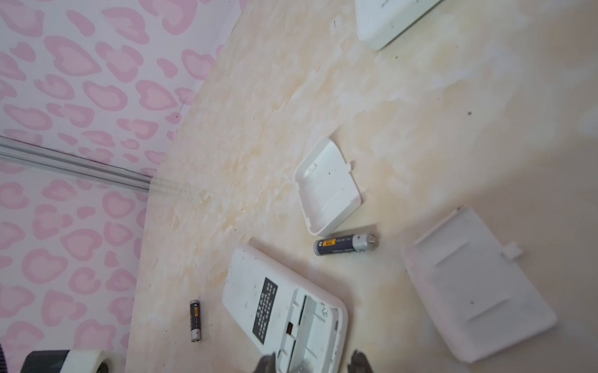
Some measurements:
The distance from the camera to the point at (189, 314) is 33.3 centimetres.
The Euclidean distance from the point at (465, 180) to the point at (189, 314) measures 33.2 centimetres.
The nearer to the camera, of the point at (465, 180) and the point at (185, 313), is the point at (465, 180).
